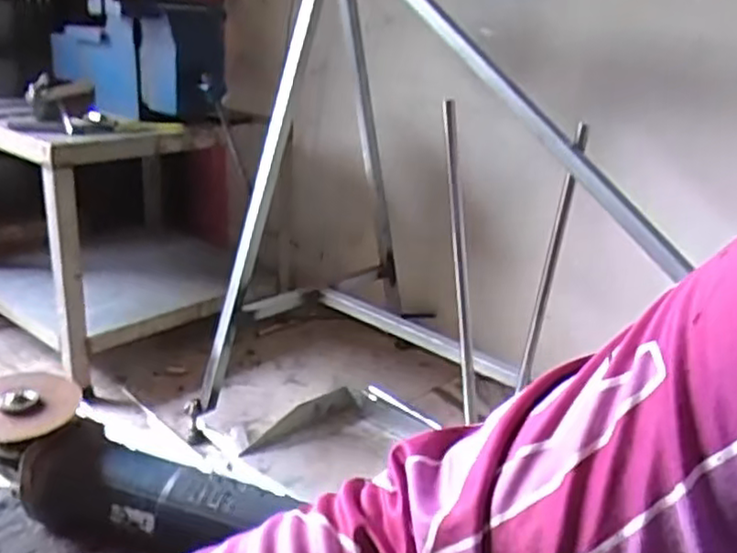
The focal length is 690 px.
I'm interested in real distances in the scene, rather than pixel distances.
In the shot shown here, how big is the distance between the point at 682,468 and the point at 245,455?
108.1 cm

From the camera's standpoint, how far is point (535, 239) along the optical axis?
1.461 meters

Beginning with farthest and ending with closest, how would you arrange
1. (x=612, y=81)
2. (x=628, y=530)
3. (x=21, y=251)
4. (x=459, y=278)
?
(x=21, y=251), (x=459, y=278), (x=612, y=81), (x=628, y=530)

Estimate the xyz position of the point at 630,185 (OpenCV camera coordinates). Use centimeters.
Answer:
(51.2, -17.8, 136.9)

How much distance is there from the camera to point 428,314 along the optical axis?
66.32 inches

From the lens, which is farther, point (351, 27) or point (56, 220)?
point (351, 27)

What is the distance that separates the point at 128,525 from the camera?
1.659 feet

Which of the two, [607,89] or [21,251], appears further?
[21,251]

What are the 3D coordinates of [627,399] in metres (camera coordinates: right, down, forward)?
(0.092, 0.044, 0.250)

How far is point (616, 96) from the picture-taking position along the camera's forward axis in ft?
4.008

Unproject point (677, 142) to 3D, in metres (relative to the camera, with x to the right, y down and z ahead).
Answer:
(0.584, -0.253, 1.324)

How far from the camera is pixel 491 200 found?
1.397 metres

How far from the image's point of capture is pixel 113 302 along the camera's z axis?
153.0 centimetres

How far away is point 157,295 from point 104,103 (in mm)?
489

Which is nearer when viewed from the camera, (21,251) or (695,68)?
(695,68)

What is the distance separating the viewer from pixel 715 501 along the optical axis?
0.225 m

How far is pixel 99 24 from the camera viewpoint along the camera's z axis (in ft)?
5.085

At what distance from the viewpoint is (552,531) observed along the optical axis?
259 mm

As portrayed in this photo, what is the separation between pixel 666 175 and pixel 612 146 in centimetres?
15.0

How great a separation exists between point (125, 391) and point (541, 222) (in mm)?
946

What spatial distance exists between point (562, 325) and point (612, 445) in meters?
1.293

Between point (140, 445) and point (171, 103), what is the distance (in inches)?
27.67

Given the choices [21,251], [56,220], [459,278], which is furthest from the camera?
[21,251]
